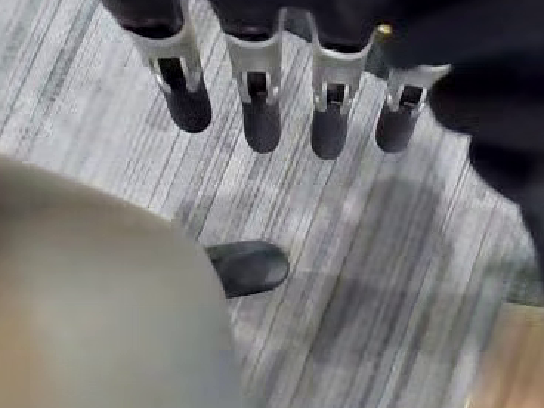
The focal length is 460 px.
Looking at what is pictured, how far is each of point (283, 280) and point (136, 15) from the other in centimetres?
45.8

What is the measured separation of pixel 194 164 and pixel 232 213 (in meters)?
0.07

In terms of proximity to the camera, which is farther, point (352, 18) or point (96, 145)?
point (96, 145)

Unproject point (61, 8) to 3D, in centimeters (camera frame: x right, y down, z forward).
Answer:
(-23.5, -21.8, 58.3)

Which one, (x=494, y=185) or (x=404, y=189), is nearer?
(x=494, y=185)

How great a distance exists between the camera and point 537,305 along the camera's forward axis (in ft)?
1.80

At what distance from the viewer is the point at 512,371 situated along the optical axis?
534 mm

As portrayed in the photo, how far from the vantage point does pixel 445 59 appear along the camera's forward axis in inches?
2.44

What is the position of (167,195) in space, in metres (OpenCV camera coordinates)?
(-0.120, -0.008, 0.559)

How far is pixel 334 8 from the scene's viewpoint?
7.9cm

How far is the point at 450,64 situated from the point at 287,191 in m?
0.50

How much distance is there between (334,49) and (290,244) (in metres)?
0.43

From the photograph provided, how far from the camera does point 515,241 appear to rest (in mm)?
558

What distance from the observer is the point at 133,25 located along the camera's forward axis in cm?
11.4

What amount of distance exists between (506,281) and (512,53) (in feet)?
1.90

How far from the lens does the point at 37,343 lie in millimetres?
112

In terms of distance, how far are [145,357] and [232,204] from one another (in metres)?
0.43

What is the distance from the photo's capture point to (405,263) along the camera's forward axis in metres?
0.55

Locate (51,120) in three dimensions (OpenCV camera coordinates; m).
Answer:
(-0.246, -0.091, 0.565)

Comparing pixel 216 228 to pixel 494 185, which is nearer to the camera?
pixel 494 185

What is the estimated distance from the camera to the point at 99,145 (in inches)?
22.18
